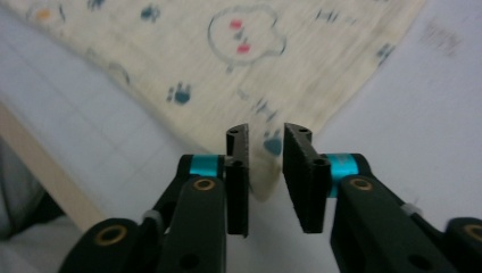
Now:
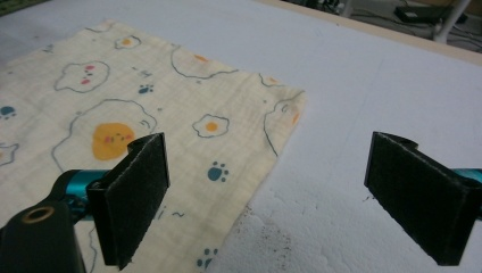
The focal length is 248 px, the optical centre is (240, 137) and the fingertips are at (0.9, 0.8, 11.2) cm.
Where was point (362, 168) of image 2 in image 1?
out of view
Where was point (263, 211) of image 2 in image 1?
[426, 19]
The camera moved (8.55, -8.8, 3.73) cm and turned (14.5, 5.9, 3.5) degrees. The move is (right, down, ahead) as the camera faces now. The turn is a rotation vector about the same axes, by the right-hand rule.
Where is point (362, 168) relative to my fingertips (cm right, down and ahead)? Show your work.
In image 1: out of view, so can't triangulate
Depth by eye ≈ 18.2 cm
Right of the camera = (x - centre x) * depth / focal length = (362 - 240) * 18.2 / 248 = 9.0 cm
Down from the camera = (y - centre y) * depth / focal length = (168 - 137) * 18.2 / 248 = 2.3 cm
From the fingertips = (right, down, depth) - fingertips = (9.0, 2.3, 18.2) - (0.9, 0.8, 11.2) = (8.1, 1.5, 7.0) cm
Between the fingers? no
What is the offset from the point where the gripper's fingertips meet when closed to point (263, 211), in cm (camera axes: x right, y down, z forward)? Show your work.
In image 1: (426, 19)
Lens distortion: small
With the camera's turn undone = (426, 19) rotated by (-14.5, -5.9, -3.5) degrees = (371, 85)
Parallax in y = 85 - 211 = -126 px
Pixels from centre = 85 - 137 = -52 px
Depth = (focal length * move down - pixels from centre * move ahead) / parallax = (248 * (-8.8) - (-52) * 3.73) / (-126) = (-2182.4 - (-193.96)) / (-126) = -1988.44 / (-126) = 15.8 cm
Right of the camera = (x - centre x) * depth / focal length = (263 - 240) * 15.8 / 248 = 1.5 cm
Down from the camera = (y - centre y) * depth / focal length = (211 - 137) * 15.8 / 248 = 4.7 cm
From the fingertips = (right, down, depth) - fingertips = (1.5, 4.7, 15.8) - (0.9, 0.8, 11.2) = (0.6, 3.9, 4.6) cm
Between the fingers? no
